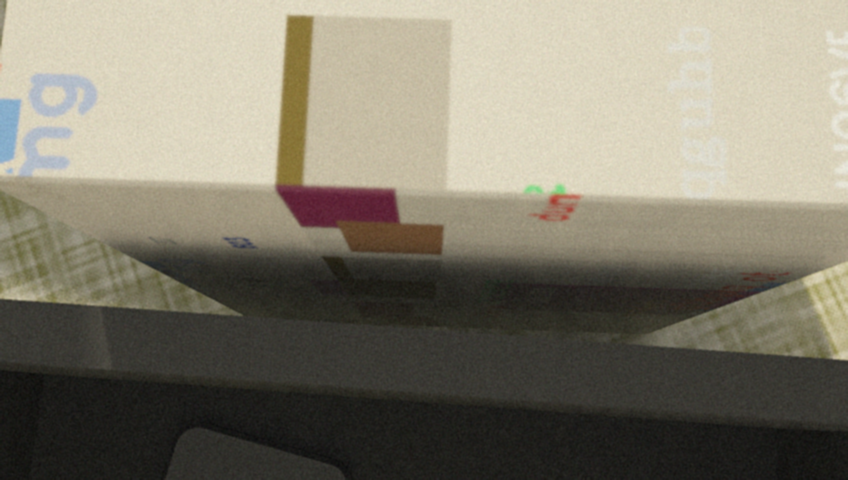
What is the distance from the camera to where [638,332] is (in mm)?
337

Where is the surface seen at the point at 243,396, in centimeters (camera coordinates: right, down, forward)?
(-6.8, 5.9, 33.8)

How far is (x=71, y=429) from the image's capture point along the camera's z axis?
33.6 cm

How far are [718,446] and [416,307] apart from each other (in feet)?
0.442

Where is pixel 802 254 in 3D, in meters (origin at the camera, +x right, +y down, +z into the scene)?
(0.072, 0.003, 0.172)

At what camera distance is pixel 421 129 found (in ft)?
0.451

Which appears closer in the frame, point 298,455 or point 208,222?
point 208,222

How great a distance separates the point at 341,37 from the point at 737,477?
0.259 meters

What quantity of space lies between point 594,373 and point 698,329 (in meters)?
0.186

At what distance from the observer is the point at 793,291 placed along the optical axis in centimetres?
34.7

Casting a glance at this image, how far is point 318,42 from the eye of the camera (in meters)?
0.140

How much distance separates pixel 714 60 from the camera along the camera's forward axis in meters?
0.139

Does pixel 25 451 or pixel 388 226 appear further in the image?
pixel 25 451

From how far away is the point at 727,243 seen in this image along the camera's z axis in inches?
6.46

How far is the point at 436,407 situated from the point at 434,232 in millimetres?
185

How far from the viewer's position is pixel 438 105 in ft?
0.453

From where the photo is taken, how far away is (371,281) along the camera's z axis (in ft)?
0.752

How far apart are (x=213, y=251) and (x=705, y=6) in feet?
0.363

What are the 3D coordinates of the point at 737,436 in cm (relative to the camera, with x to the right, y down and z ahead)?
(11.7, 7.3, 33.4)

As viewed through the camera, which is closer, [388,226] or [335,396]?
[388,226]
